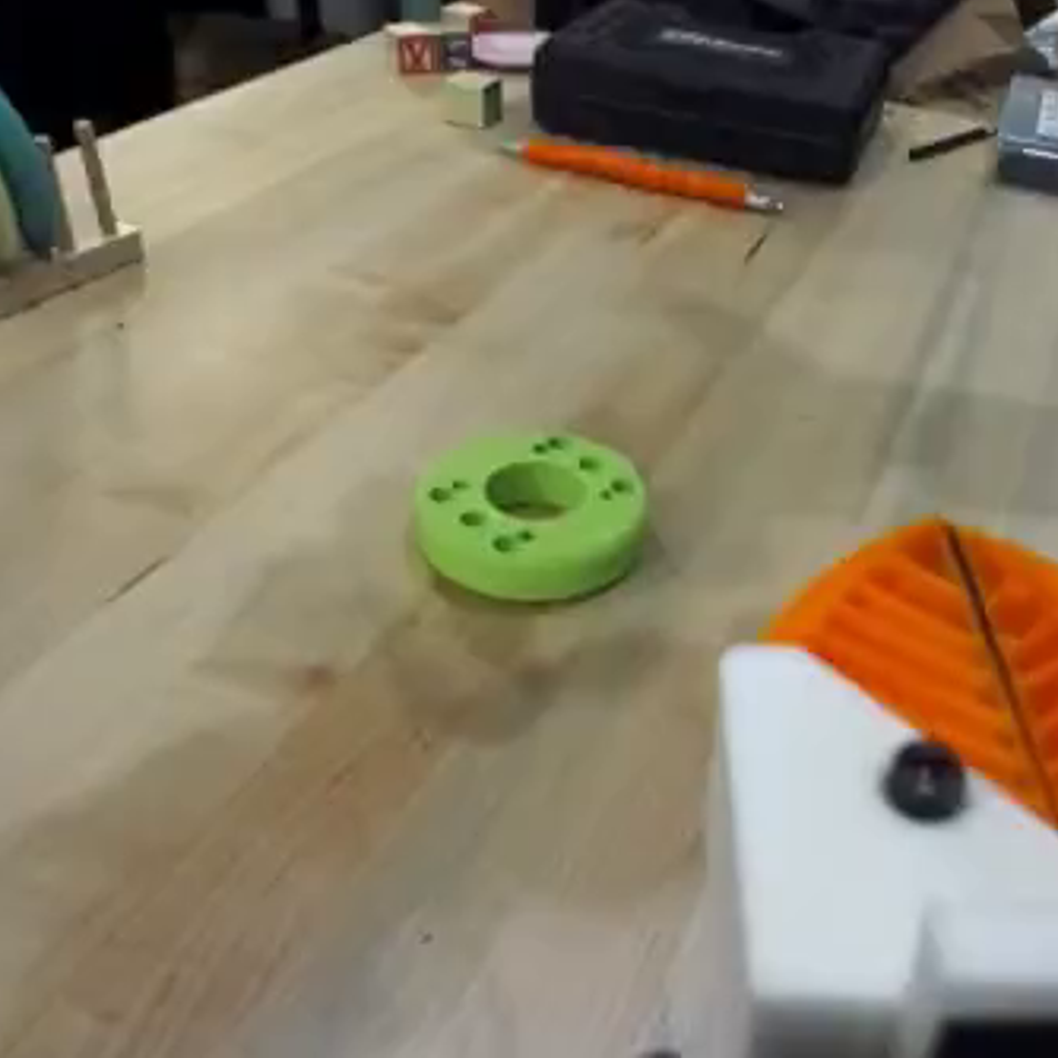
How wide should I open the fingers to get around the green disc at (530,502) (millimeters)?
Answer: 85mm.
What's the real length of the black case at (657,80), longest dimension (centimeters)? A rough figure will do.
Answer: 23cm.
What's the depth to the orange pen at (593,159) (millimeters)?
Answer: 758mm.
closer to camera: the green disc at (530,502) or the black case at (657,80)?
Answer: The green disc.
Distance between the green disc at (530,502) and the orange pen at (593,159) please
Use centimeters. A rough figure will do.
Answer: 38cm.
